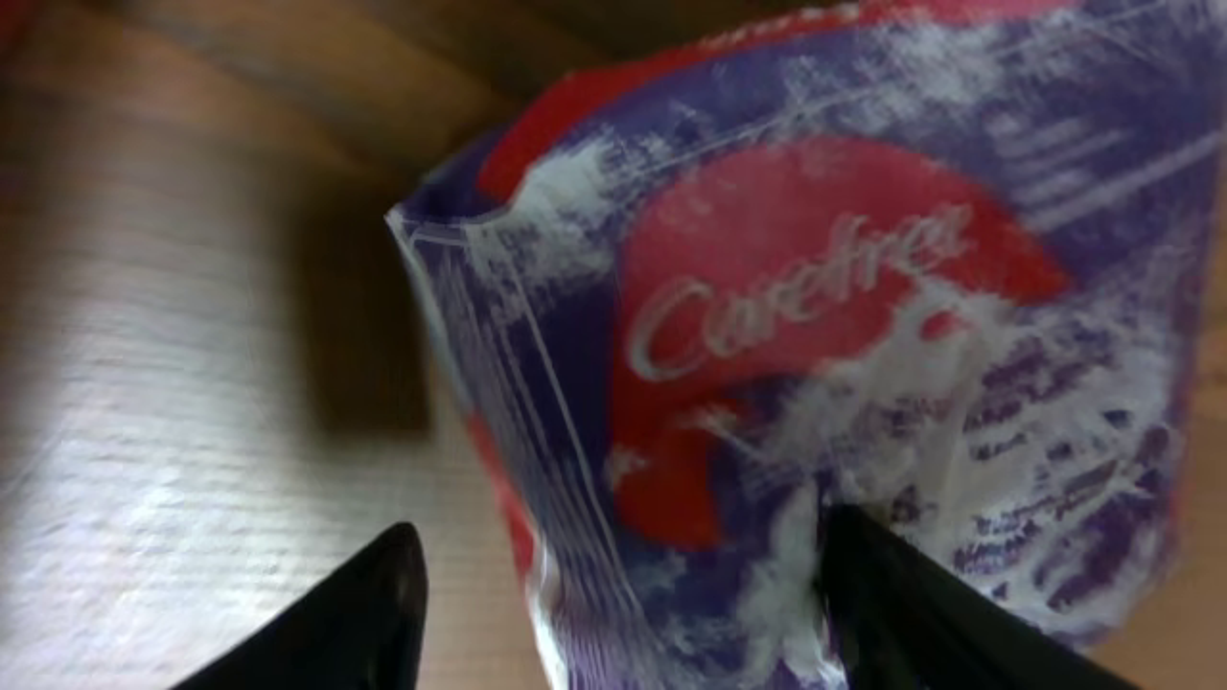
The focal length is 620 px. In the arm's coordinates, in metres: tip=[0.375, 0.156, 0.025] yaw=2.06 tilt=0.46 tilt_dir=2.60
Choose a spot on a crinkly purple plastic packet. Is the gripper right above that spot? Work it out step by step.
Crinkly purple plastic packet: pixel (808, 269)
Going straight down, the gripper lands at: (606, 570)
Gap right in the picture: about 0.013 m
Gap up in the picture: about 0.048 m
Picture right, in the arm's axes = (cos(yaw), sin(yaw)) = (cos(2.06), sin(2.06)) = (-0.470, 0.883)
Picture up, in the arm's axes = (-sin(yaw), cos(yaw)) = (-0.883, -0.470)
Move = gap right * picture right + gap up * picture up = 0.013 * (-0.470, 0.883) + 0.048 * (-0.883, -0.470) = (-0.048, -0.011) m
Goal = tip + move = (0.375, 0.156) + (-0.048, -0.011) = (0.327, 0.145) m
Distance to move = sqrt((-0.048)^2 + (-0.011)^2) = 0.049 m
Lined up (within 0.02 m)? 0.049 >= 0.02, so no
